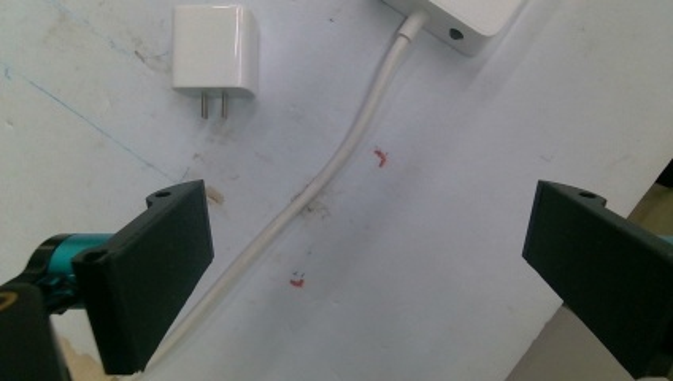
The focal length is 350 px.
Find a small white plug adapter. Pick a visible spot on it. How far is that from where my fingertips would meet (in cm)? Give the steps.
Where the fingertips would meet: at (366, 213), depth ≈ 11.4 cm
Small white plug adapter: at (216, 29), depth ≈ 20.1 cm
Forward = object depth − fingertip depth = 20.1 − 11.4 = 8.7 cm
Right of the fingertips ≈ -8.0 cm
Down from the fingertips ≈ -10.2 cm
Straight-line distance = √(forward² + right² + down²) = √(8.7² + (-8.0)² + (-10.2)²) = 15.6 cm
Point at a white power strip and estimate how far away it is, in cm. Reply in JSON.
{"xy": [469, 21], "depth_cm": 18.5}
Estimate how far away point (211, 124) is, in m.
0.225
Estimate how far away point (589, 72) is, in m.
0.209
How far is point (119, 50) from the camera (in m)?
0.229
